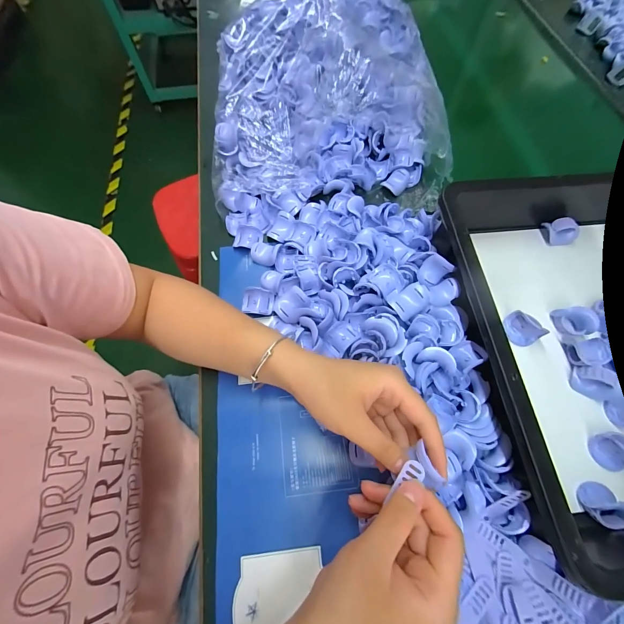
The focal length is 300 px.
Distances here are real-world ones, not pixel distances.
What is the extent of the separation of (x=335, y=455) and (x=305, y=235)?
26.0cm

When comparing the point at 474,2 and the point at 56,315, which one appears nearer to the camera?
the point at 56,315

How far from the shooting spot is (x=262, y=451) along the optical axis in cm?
30.0

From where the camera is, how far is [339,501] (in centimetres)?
27.9

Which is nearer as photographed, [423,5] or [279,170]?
[279,170]

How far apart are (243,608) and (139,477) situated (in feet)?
0.466

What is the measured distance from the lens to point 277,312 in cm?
34.0

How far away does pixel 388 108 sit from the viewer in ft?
1.399

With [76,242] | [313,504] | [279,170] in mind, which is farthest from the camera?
[279,170]

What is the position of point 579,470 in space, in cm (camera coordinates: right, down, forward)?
(25.3, 15.0, 28.2)

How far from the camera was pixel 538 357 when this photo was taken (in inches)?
12.91

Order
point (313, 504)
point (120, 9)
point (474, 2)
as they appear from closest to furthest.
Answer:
point (313, 504)
point (474, 2)
point (120, 9)

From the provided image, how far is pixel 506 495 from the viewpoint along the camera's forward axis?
0.251m

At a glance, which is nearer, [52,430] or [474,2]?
[52,430]

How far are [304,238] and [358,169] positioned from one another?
134 millimetres

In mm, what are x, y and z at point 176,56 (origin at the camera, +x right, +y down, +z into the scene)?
(-875, -1648, 1923)

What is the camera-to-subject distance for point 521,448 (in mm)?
237

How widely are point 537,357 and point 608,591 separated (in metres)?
0.195

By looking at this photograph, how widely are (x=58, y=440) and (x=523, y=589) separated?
0.364 m

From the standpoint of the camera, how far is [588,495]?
269mm

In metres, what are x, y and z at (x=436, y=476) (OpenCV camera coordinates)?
(0.084, 0.111, 0.202)

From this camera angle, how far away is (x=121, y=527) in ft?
0.695

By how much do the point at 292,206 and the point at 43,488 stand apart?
36.4 centimetres
